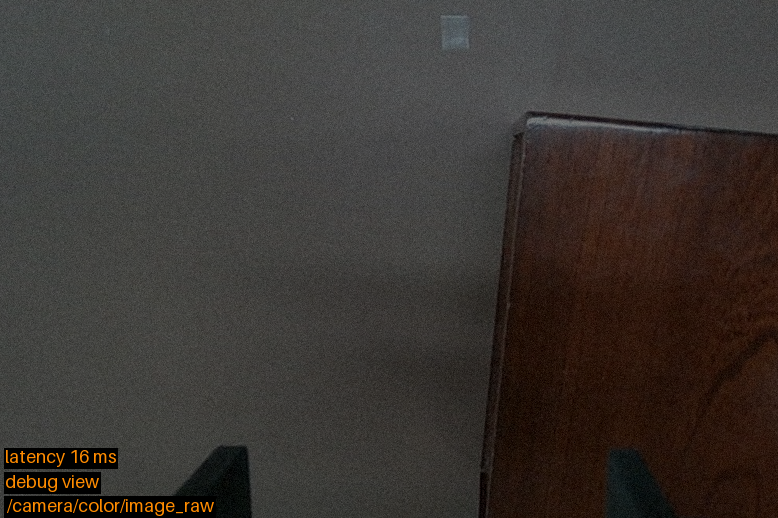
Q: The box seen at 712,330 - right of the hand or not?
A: Yes.
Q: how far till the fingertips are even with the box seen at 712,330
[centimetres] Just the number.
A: 19.4
